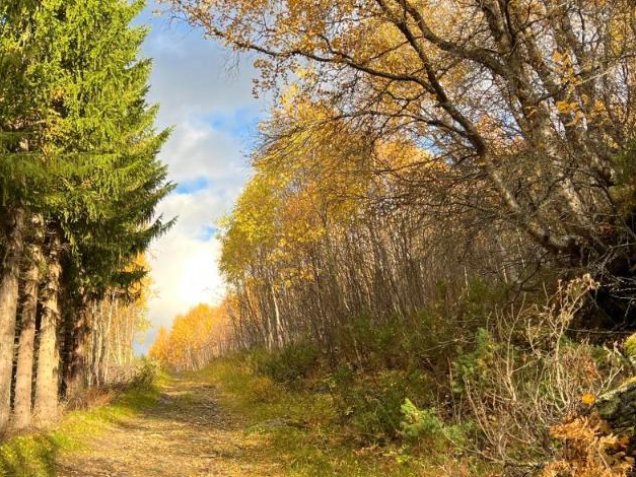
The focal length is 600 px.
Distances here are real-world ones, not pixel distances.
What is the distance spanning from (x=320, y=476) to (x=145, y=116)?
9620 millimetres

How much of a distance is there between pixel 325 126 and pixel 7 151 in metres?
5.01

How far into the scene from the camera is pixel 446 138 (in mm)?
10071

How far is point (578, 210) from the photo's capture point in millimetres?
8289

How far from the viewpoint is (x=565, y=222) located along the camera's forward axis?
8.71 meters

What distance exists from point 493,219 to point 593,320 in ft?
6.09

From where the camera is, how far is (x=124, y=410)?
1588 centimetres

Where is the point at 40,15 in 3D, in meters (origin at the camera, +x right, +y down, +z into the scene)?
(-4.94, -3.97, 9.74)

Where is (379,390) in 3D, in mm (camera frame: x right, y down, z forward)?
(1044, 2780, 11574)

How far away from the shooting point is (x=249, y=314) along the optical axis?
4249 cm

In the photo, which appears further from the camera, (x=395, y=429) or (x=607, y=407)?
(x=395, y=429)

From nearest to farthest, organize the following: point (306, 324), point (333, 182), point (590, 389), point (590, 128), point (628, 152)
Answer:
point (590, 389), point (628, 152), point (590, 128), point (333, 182), point (306, 324)

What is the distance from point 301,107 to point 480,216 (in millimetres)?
3349

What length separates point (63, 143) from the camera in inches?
408

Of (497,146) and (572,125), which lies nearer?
(572,125)

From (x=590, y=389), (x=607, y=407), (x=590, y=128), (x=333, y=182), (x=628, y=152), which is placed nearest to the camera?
(x=607, y=407)

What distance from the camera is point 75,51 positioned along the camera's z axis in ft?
35.3

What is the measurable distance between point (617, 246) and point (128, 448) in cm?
922

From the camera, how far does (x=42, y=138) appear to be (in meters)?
10.1

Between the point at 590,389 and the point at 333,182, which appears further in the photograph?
the point at 333,182

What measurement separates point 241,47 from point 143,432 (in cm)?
923

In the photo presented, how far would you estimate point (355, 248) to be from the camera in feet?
72.8

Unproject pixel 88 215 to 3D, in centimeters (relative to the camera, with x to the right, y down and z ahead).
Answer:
(-441, -44, 1084)
